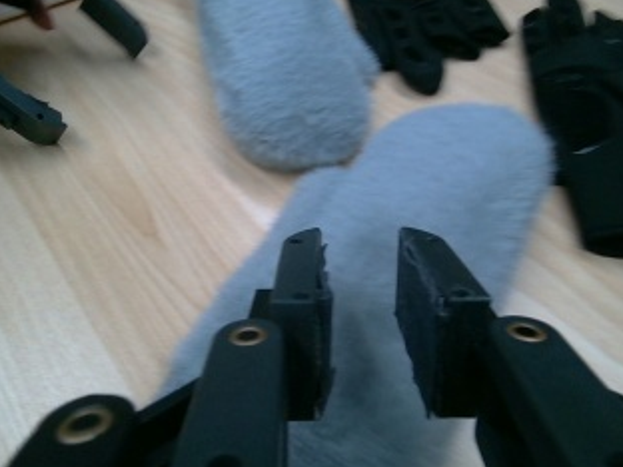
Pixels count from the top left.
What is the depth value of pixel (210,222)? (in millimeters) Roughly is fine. Around 195 mm
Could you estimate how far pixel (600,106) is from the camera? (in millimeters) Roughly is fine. Around 209 mm
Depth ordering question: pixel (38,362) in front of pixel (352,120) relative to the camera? Yes
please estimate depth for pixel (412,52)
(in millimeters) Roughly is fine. Around 253 mm
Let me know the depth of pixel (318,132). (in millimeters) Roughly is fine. Around 195 mm
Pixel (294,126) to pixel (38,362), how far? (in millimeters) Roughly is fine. Around 135 mm
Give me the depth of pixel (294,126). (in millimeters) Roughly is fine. Around 191 mm
